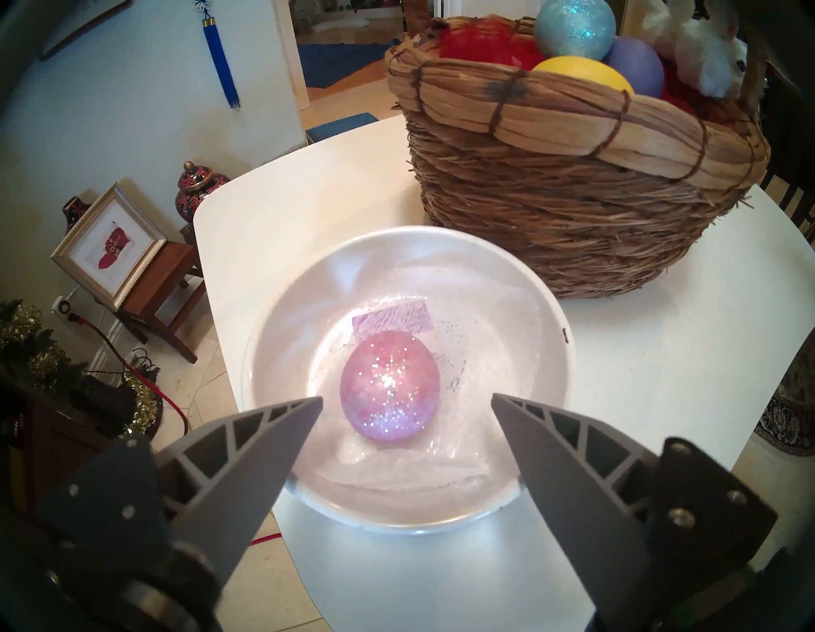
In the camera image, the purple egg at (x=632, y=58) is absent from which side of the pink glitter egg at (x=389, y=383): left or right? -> Left
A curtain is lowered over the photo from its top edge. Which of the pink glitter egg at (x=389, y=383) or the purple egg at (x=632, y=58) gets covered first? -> The purple egg
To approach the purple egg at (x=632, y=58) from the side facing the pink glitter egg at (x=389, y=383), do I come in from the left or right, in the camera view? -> Left
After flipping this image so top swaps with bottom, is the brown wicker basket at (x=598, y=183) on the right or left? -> Right
